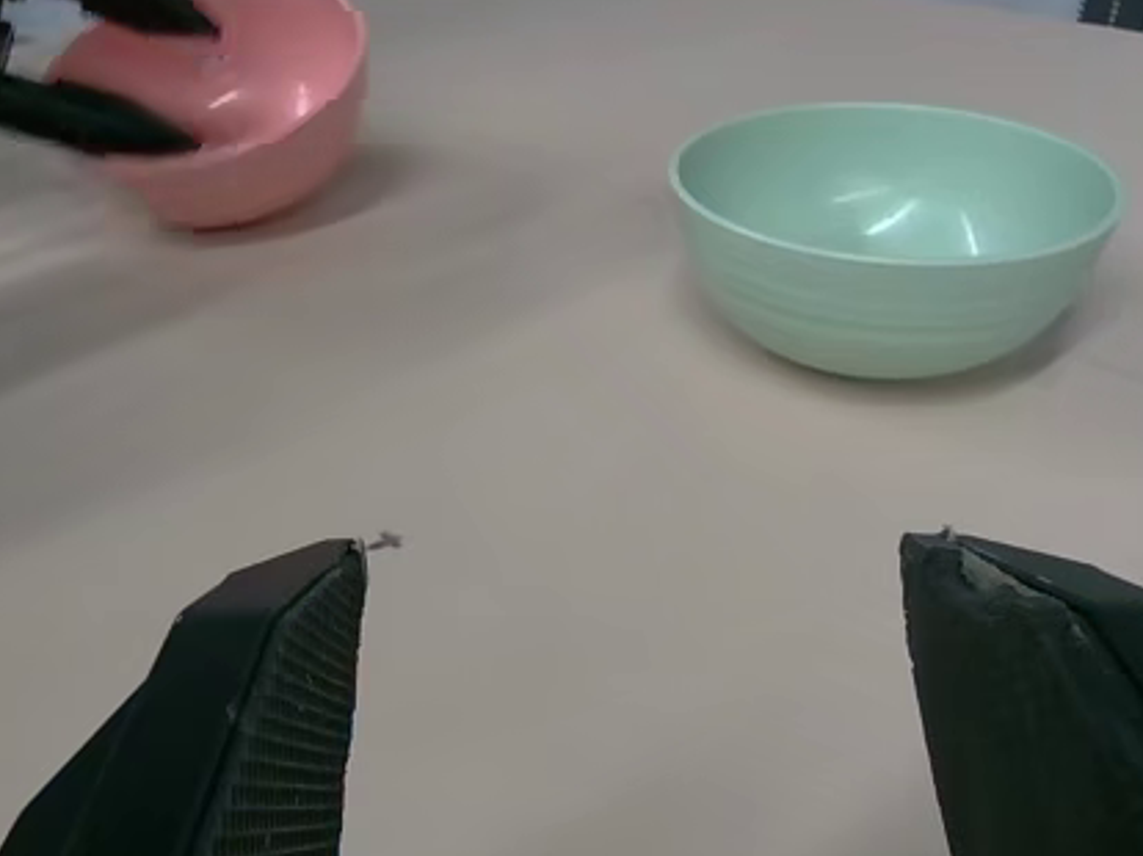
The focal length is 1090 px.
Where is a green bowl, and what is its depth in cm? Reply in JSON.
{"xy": [873, 211], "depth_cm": 37.6}
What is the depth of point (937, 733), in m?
0.094
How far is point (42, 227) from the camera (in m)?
0.441
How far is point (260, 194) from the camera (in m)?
0.414
